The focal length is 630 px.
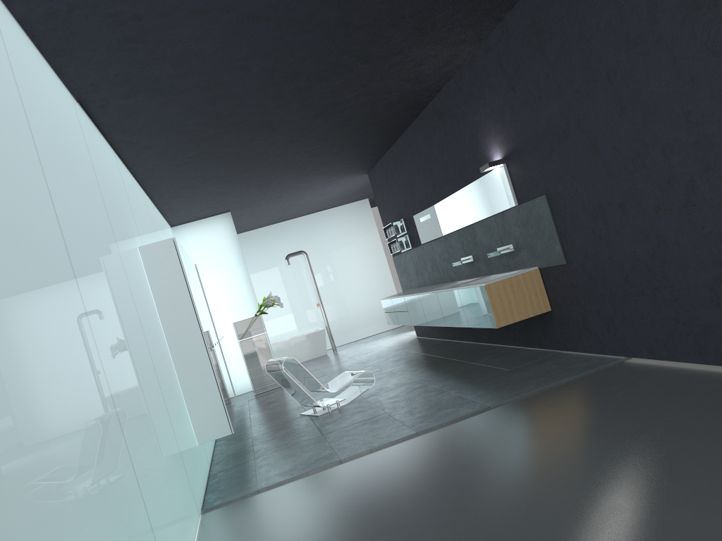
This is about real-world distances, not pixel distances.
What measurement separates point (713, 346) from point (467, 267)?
485 centimetres

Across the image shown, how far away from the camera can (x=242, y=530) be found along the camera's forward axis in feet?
15.5

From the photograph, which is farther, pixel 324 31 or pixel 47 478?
pixel 324 31

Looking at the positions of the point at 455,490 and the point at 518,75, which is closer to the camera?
the point at 455,490

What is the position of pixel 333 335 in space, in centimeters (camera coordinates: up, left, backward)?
(-144, 77, -1739)

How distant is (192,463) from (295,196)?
8.79 m

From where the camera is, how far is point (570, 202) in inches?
257

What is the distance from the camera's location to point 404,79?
7777 millimetres

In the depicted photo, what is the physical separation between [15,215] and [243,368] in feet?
34.8

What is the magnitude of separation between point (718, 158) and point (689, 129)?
1.10 ft

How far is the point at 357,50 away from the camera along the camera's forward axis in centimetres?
634

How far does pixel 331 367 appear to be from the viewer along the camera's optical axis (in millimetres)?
13150

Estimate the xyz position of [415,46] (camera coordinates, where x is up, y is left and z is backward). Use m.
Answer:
(2.57, -0.59, -6.75)

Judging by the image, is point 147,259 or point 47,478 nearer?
point 47,478

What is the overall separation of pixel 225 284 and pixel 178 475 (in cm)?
852

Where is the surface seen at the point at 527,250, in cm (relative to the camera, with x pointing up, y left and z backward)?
(42, -204, -770)

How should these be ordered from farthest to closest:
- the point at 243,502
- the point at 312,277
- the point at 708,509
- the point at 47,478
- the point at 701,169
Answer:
the point at 312,277 > the point at 243,502 > the point at 701,169 > the point at 708,509 > the point at 47,478

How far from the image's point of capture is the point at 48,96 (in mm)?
4323

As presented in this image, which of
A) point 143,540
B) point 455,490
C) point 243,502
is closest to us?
point 143,540

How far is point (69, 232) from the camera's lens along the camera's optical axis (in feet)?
12.2

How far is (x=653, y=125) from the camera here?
505 centimetres

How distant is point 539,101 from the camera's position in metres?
6.52

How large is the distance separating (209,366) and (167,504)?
265cm
